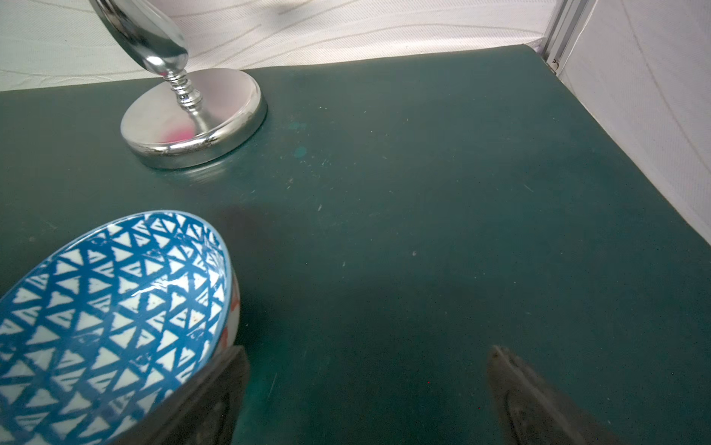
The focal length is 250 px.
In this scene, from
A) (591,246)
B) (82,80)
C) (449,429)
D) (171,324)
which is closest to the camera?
(449,429)

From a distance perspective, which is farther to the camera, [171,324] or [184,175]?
[184,175]

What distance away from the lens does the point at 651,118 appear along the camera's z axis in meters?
0.24

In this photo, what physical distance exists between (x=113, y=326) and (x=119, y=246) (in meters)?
0.05

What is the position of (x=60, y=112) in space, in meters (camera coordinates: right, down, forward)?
(-0.399, -0.139, 0.342)

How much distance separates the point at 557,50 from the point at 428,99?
21.7 centimetres

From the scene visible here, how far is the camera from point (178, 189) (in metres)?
0.25

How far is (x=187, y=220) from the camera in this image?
0.15 metres

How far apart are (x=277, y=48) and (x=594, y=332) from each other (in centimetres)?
45.5

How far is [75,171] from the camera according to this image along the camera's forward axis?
0.885 ft

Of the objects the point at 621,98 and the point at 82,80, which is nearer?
the point at 621,98

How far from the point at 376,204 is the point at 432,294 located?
86 mm

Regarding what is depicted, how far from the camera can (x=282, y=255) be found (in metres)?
0.20

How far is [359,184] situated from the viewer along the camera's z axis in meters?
0.24

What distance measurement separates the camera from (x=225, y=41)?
0.36 metres

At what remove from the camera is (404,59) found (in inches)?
14.92

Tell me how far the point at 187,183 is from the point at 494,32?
444mm

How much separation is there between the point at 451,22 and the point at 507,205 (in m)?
0.28

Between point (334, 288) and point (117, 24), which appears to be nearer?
point (334, 288)

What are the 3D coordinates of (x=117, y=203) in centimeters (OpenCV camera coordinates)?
(-22.7, -1.7, 24.1)

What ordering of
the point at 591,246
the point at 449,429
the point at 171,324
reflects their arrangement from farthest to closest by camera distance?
the point at 591,246
the point at 171,324
the point at 449,429

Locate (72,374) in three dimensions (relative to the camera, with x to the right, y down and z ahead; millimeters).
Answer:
(-161, 81, 145)

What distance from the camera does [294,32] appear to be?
1.179 ft
